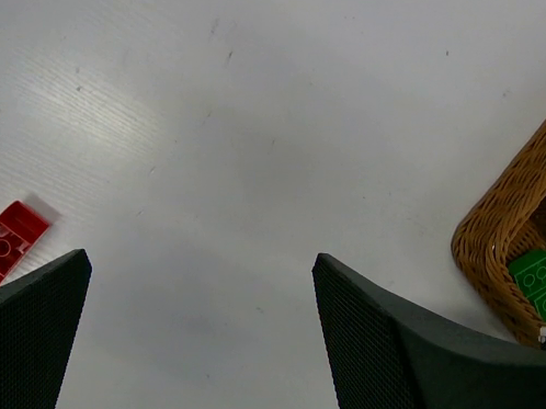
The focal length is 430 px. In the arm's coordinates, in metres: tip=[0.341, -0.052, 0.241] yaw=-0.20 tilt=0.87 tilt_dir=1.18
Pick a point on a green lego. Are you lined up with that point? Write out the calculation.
Green lego: pixel (533, 271)
Spot straight below the gripper: (152, 220)
Offset right in the picture ≈ 0.372 m
Offset up in the picture ≈ -0.050 m
Picture right, in the arm's axes = (cos(yaw), sin(yaw)) = (cos(-0.20), sin(-0.20)) = (0.980, -0.199)
Picture up, in the arm's axes = (-sin(yaw), cos(yaw)) = (0.199, 0.980)
Move = offset right · picture right + offset up · picture up = 0.372 · (0.980, -0.199) + (-0.050) · (0.199, 0.980) = (0.355, -0.123) m
New position = tip + move = (0.341, -0.052) + (0.355, -0.123) = (0.696, -0.175) m
Length of the move = √(0.355² + (-0.123)²) = 0.376 m
Lined up (within 0.02 m)? 0.376 ≥ 0.02, so no
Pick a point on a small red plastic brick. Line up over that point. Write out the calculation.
Small red plastic brick: pixel (19, 226)
Spot straight below the gripper: (152, 220)
Offset right in the picture ≈ -0.102 m
Offset up in the picture ≈ -0.002 m
Picture right, in the arm's axes = (cos(yaw), sin(yaw)) = (cos(-0.20), sin(-0.20)) = (0.980, -0.199)
Picture up, in the arm's axes = (-sin(yaw), cos(yaw)) = (0.199, 0.980)
Move = offset right · picture right + offset up · picture up = -0.102 · (0.980, -0.199) + (-0.002) · (0.199, 0.980) = (-0.100, 0.018) m
New position = tip + move = (0.341, -0.052) + (-0.100, 0.018) = (0.241, -0.034) m
Length of the move = √((-0.100)² + 0.018²) = 0.102 m
Already lined up (within 0.02 m)? 0.102 ≥ 0.02, so no
